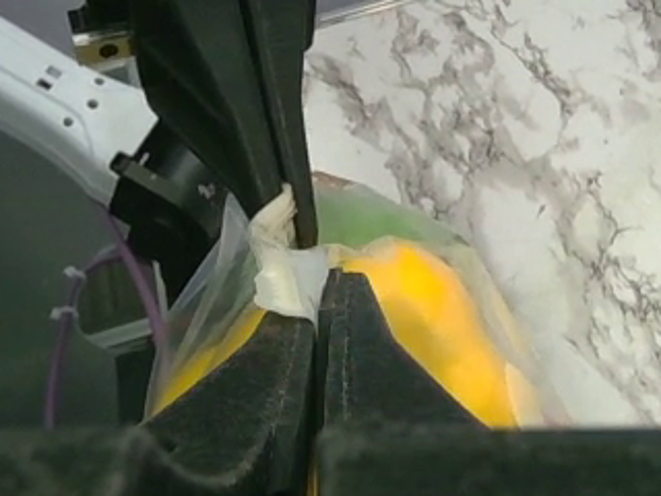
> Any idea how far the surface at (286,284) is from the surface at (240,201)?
10.2cm
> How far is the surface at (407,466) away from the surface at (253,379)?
6.4cm
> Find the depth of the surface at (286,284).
13.5cm
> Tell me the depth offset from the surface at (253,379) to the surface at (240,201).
13.9cm
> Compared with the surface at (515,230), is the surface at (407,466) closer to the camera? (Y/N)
Y
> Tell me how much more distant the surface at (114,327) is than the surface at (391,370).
50.1cm
